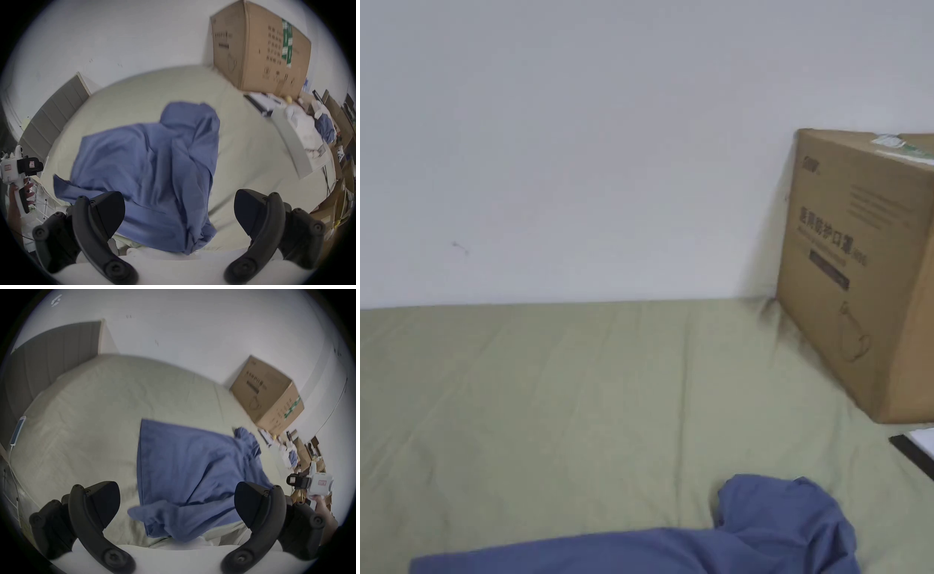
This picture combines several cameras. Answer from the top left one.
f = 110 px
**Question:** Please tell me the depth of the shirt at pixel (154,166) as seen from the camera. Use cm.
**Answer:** 26.2 cm

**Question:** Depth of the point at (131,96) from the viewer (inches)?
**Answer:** 21.3 in

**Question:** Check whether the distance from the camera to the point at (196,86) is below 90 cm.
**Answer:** Yes

